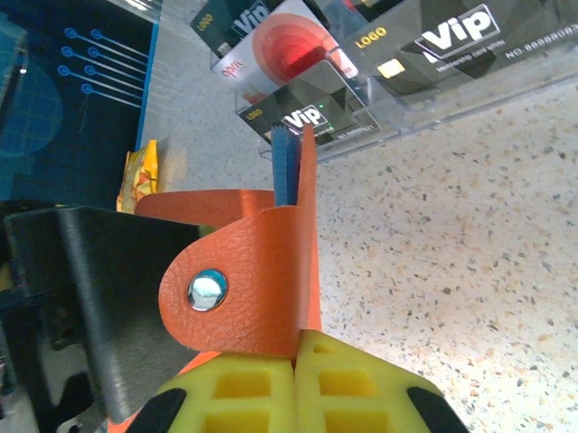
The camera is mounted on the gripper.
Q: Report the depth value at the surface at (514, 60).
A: 15.3 centimeters
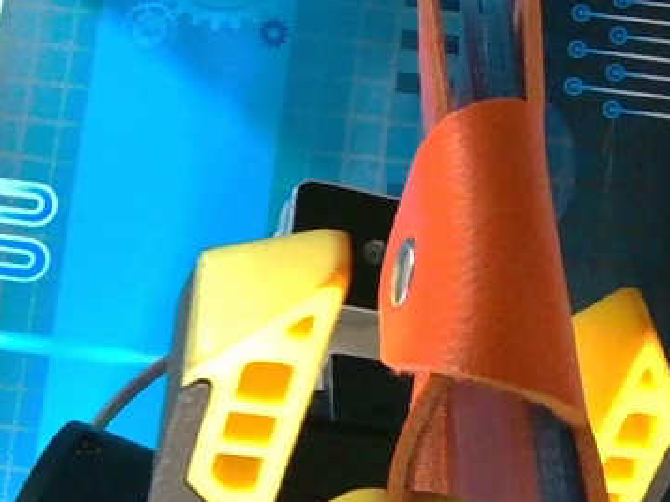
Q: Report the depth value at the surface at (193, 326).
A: 14.8 centimeters
